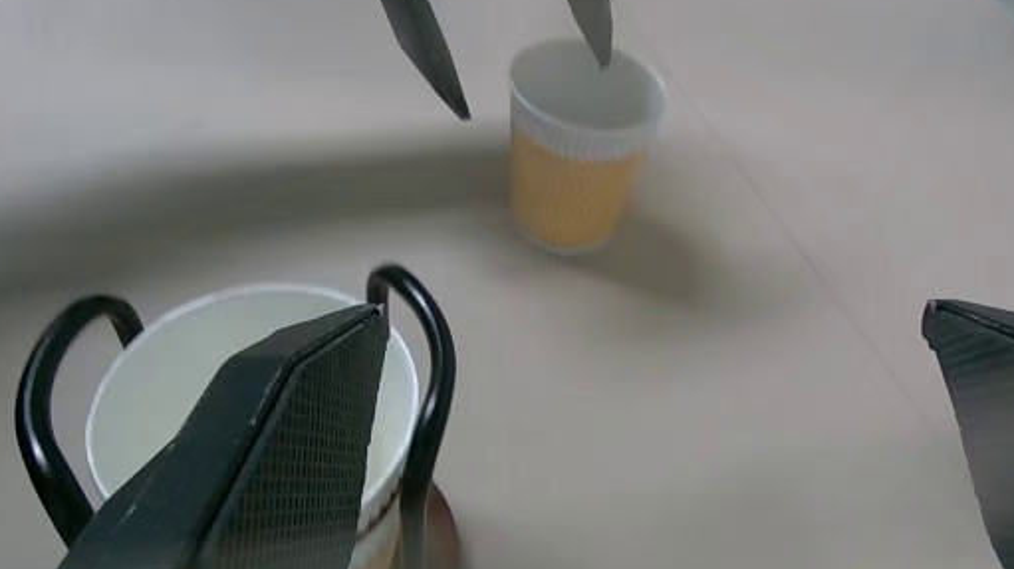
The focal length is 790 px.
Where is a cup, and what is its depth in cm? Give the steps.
Location: (556, 171)
Edges: (512, 146), (647, 146)
Size in the image = 647 - 512 = 135 px
Actual size ≈ 6.2 cm
Depth = focal length × actual size / size in the image = 790 × 6.2 / 135 = 36.3 cm
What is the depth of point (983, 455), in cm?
8.9
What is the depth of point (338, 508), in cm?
8.3
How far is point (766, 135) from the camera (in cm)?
51.4
